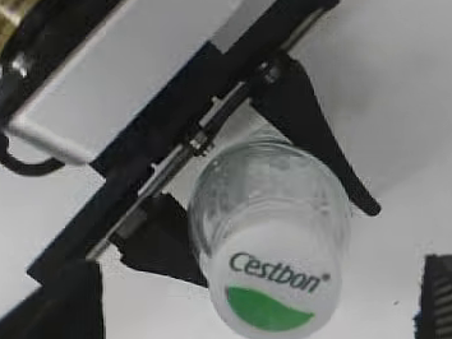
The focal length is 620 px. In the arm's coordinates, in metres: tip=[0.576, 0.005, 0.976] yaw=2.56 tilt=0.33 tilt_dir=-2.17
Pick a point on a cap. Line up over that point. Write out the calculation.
Cap: at (278, 287)
Where the gripper would land: (264, 275)
Error right in the image: about 0.004 m
Error up in the image: about -0.002 m
Image right, in the arm's axes = (cos(yaw), sin(yaw)) = (cos(2.56), sin(2.56)) = (-0.836, 0.549)
Image up, in the arm's axes = (-sin(yaw), cos(yaw)) = (-0.549, -0.836)
Move = error right * image right + error up * image up = 0.004 * (-0.836, 0.549) + (-0.002) * (-0.549, -0.836) = (-0.002, 0.004) m
New position = tip + move = (0.576, 0.005) + (-0.002, 0.004) = (0.574, 0.009) m
Length of the move = sqrt((-0.002)^2 + 0.004^2) = 0.004 m
Lined up before the move (within 0.02 m)? 0.004 < 0.02, so yes
